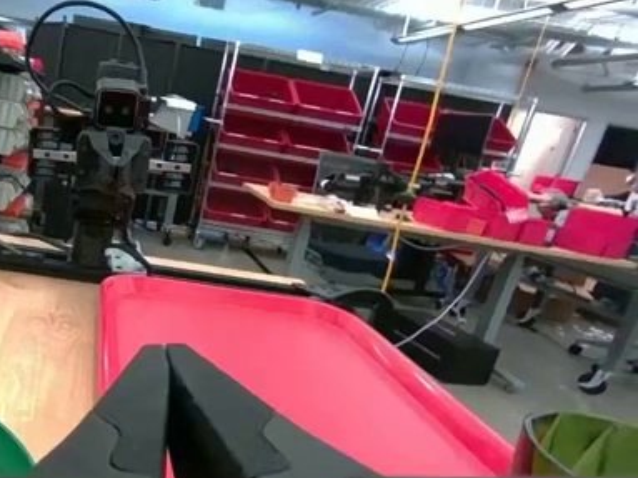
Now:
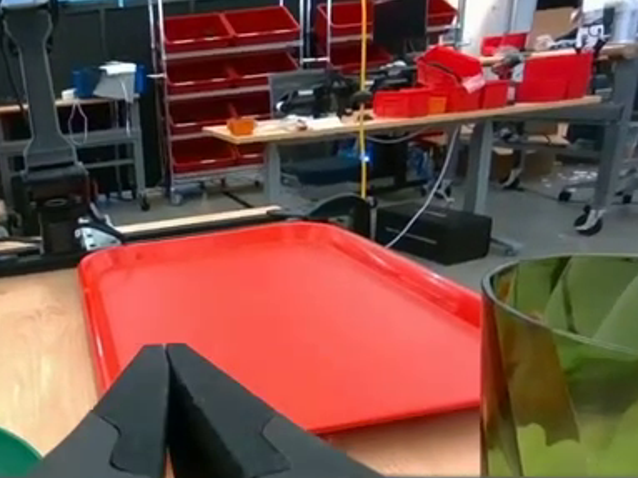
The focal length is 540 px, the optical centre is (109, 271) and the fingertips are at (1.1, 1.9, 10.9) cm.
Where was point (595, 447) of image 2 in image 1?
out of view
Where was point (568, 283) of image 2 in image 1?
[609, 450]
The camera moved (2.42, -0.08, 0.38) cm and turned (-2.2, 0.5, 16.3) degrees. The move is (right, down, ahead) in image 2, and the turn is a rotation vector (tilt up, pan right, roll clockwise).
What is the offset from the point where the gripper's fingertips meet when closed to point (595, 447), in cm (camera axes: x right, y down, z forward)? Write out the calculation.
In image 1: out of view, so can't triangulate
Depth ≈ 16.6 cm
Right of the camera ≈ 15.1 cm
Down from the camera ≈ 5.5 cm
Offset = (right, down, depth) - fingertips = (15.1, 5.5, 16.6) - (1.1, 1.9, 10.9) = (14.0, 3.6, 5.7) cm
Between the fingers? no
